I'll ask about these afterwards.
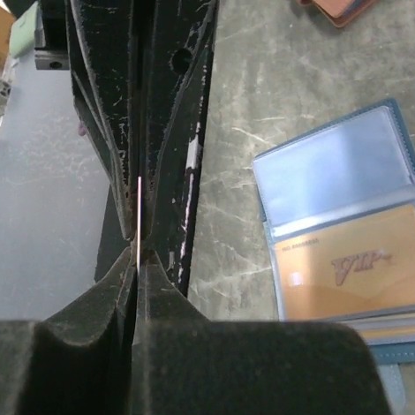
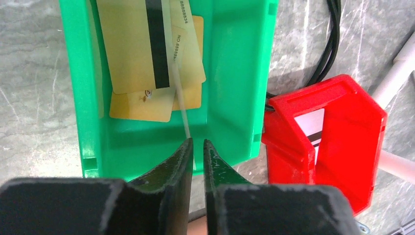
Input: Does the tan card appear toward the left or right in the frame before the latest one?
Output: right
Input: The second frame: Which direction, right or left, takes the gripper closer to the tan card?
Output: left
